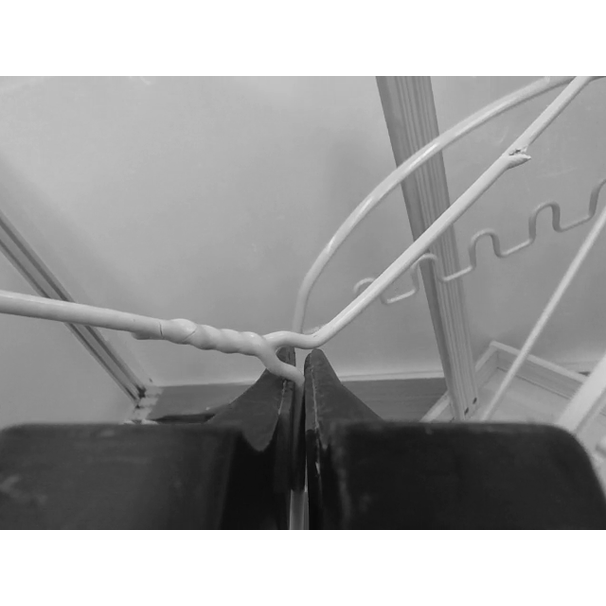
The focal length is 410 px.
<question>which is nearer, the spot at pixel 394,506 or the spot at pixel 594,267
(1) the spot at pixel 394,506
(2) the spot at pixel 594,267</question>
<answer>1</answer>
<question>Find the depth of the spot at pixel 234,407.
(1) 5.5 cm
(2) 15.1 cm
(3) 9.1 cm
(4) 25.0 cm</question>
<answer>3</answer>
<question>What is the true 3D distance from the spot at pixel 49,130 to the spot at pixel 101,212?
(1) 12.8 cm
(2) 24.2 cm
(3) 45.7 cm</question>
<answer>1</answer>
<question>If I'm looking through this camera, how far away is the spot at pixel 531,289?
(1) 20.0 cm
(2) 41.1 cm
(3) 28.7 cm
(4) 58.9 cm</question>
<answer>4</answer>
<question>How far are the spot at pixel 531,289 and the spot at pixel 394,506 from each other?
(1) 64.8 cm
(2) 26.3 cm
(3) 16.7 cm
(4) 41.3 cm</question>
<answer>1</answer>
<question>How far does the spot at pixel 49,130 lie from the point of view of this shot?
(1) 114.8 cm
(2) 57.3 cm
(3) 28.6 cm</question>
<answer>2</answer>
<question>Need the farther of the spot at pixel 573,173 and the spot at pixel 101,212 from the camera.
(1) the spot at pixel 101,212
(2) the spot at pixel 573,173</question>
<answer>1</answer>
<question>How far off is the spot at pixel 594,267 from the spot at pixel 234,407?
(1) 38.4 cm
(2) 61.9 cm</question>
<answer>2</answer>
